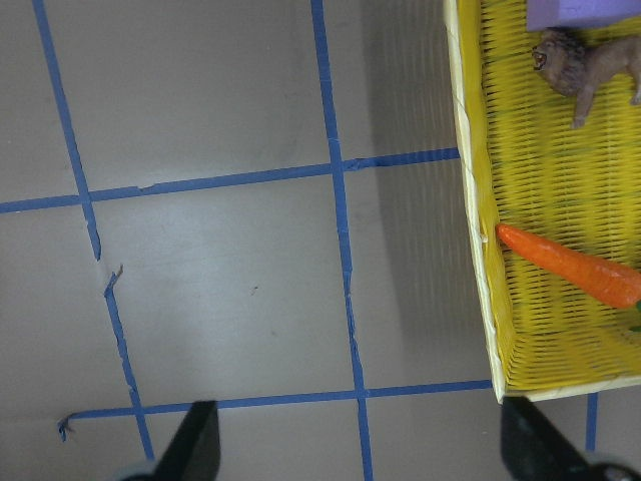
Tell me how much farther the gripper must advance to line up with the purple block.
185 mm
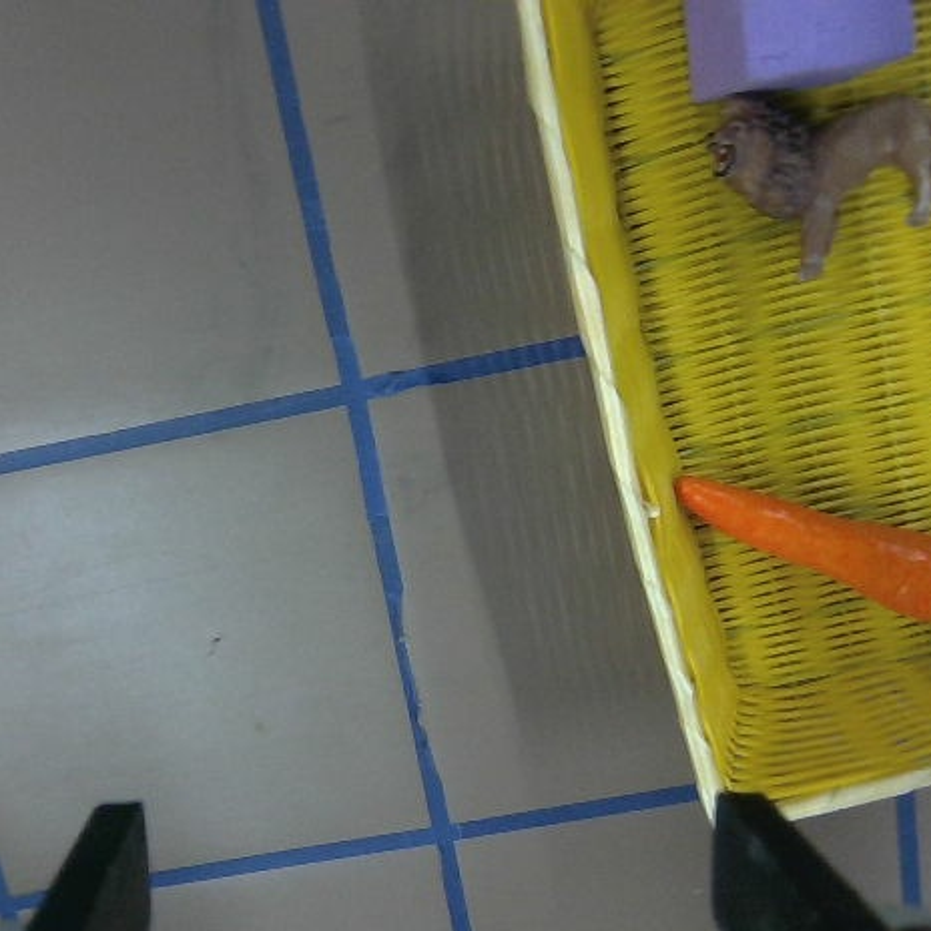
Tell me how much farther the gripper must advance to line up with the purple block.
198 mm
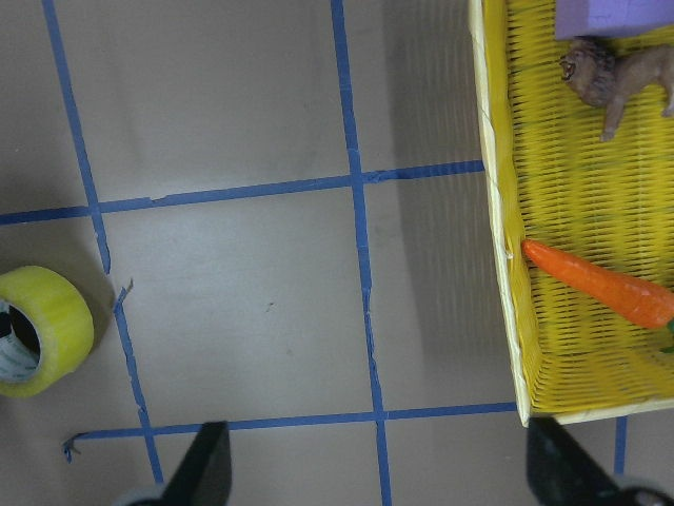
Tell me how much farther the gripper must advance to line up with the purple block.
190 mm
